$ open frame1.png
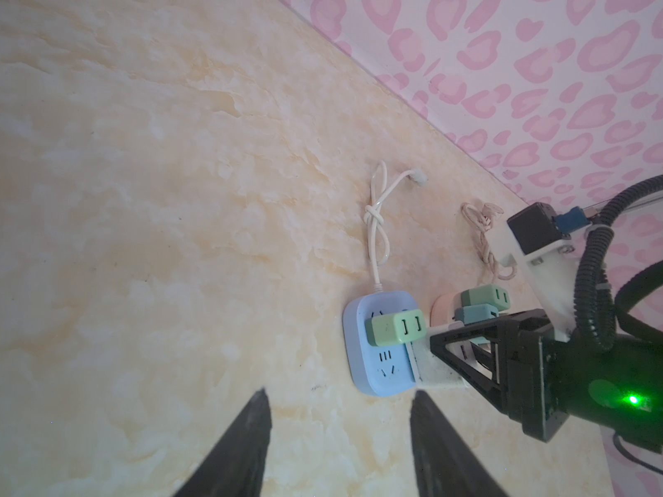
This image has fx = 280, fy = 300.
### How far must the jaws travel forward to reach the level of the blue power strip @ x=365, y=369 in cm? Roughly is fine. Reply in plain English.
In the gripper's forward direction, the gap from the tips to the blue power strip @ x=365, y=369 measures 13 cm.

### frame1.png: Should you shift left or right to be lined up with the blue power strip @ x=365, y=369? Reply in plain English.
To center on the blue power strip @ x=365, y=369, the arm must translate right.

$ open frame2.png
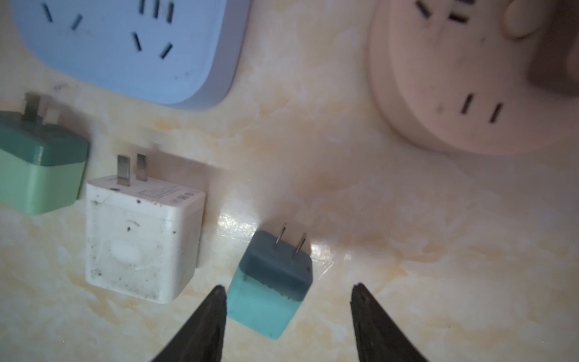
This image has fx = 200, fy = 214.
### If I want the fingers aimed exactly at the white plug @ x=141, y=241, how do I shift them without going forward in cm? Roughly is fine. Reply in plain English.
The in-plane displacement between the gripper axis and the white plug @ x=141, y=241 amounts to 8 cm to the left and 1 cm up.

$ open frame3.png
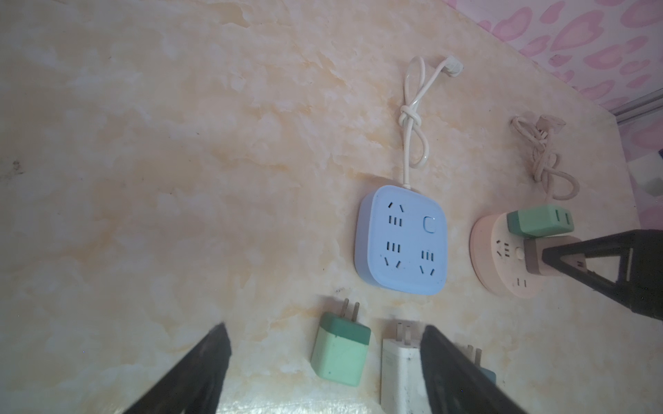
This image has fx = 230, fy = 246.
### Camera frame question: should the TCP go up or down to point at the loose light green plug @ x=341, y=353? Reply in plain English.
For the fingers to point right at the loose light green plug @ x=341, y=353, the wrist-cam view says move down.

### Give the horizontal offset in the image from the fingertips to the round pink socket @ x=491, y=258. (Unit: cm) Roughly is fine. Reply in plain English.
The left-right offset of the round pink socket @ x=491, y=258 with respect to the end effector is 20 cm to the right.

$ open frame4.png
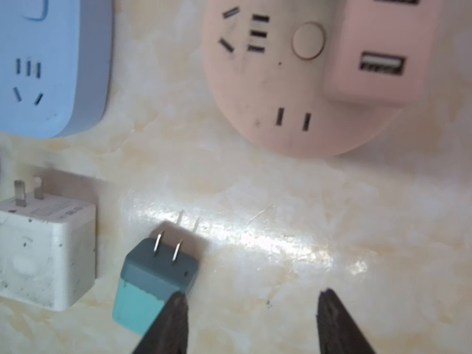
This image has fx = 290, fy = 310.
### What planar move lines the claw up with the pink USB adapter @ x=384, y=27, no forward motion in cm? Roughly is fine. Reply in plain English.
The planar move that aligns the end effector with the pink USB adapter @ x=384, y=27 is 4 cm to the right and 8 cm up.

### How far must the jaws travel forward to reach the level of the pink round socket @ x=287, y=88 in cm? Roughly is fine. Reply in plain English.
Looking down the gripper's axis, the fingertips are behind the pink round socket @ x=287, y=88 by 7 cm.

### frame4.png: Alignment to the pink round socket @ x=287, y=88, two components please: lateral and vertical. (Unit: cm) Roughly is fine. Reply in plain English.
To point right at the pink round socket @ x=287, y=88, I need to shift 2 cm to the right and 5 cm up.

